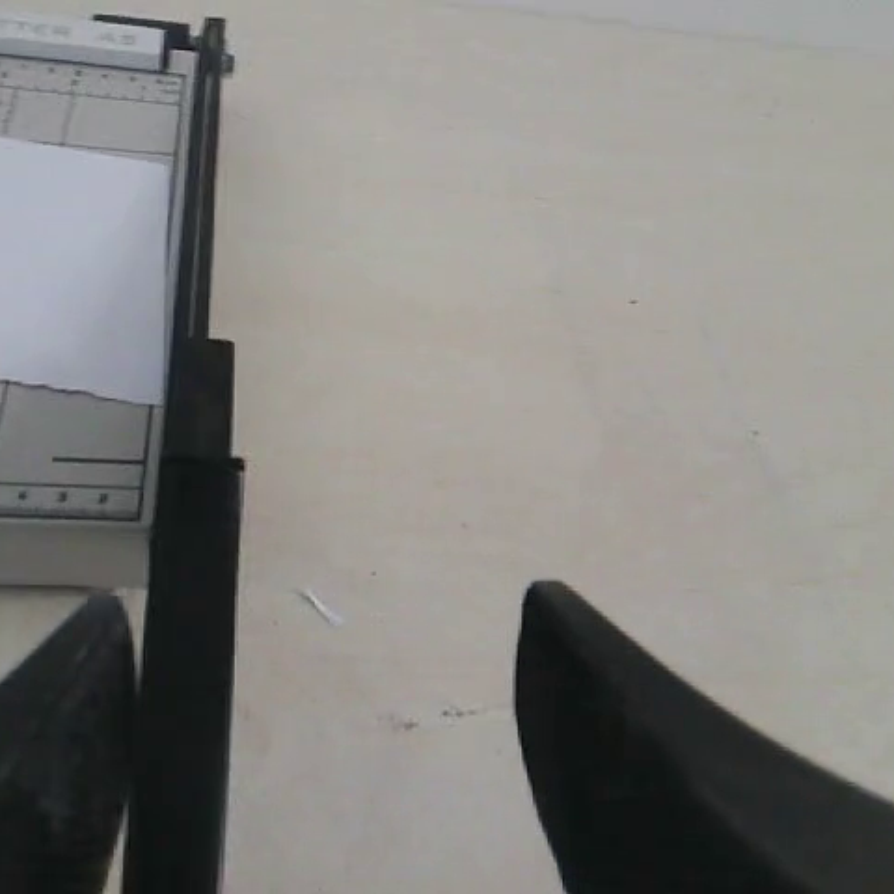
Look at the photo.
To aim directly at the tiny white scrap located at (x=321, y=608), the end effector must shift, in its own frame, down.
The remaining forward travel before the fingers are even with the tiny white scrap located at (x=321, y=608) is 0.135 m.
